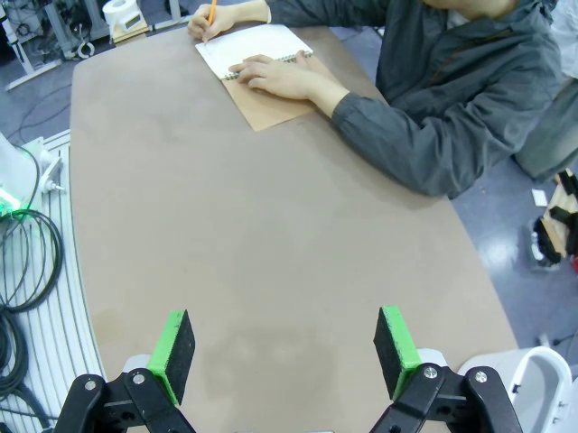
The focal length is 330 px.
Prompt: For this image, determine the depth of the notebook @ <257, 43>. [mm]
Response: Approximately 620 mm.

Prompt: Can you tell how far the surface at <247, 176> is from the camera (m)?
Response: 0.50 m, roughly.

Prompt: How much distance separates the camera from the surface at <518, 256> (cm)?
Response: It's about 152 cm away.

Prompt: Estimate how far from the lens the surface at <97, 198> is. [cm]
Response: 46 cm, roughly.

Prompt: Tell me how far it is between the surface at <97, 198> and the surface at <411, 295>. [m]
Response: approx 0.50 m

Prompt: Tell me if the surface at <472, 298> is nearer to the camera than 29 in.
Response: Yes.

